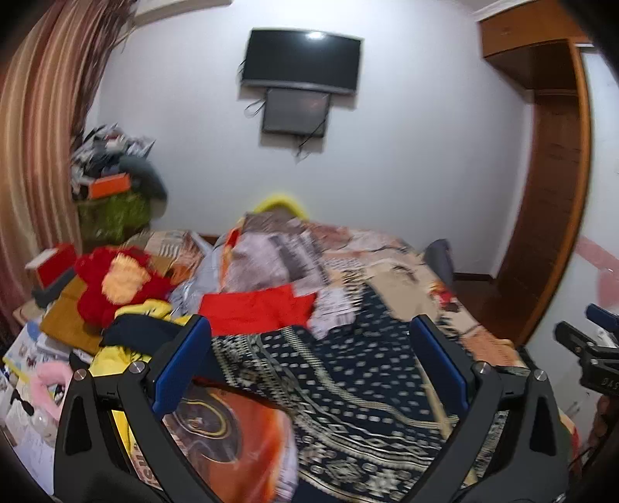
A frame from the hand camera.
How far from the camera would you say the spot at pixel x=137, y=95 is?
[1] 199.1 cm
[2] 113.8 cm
2
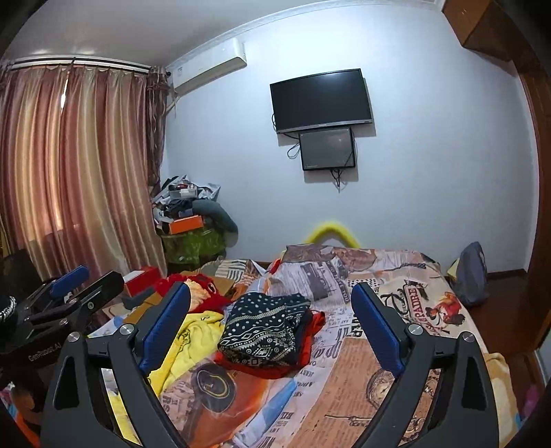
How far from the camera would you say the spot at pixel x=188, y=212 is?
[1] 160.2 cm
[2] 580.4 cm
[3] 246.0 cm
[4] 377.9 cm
1
